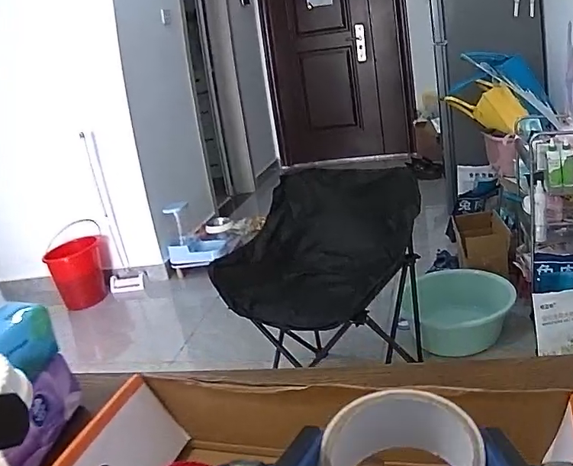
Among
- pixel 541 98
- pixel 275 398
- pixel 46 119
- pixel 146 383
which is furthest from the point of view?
pixel 46 119

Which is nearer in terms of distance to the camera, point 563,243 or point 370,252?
point 370,252

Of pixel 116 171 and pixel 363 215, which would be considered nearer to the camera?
pixel 363 215

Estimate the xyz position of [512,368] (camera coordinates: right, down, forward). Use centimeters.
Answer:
(19.6, 11.7, 45.8)

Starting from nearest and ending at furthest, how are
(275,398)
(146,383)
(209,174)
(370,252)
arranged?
(275,398) < (146,383) < (370,252) < (209,174)

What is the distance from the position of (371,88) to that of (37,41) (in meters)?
2.749

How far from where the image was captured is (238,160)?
407.7 centimetres

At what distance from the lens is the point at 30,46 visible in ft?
8.637

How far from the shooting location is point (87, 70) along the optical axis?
262.3 centimetres

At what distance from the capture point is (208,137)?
12.107ft

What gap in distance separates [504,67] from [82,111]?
200.2cm

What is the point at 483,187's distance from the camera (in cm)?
256.8

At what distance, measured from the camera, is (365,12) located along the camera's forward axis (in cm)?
432.8

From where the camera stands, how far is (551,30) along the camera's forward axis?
234.3 cm

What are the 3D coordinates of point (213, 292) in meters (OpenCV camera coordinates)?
(-0.347, 0.273, 2.651)

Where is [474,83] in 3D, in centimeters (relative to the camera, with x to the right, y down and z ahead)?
(86.0, -72.8, 253.9)

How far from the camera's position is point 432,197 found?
11.126 ft

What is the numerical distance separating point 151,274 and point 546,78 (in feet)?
7.342

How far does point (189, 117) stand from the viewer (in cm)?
337.9

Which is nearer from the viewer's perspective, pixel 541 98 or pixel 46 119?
pixel 541 98

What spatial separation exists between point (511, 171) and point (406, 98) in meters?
2.332

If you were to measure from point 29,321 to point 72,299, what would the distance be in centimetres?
248.6

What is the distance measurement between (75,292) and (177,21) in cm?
164.8
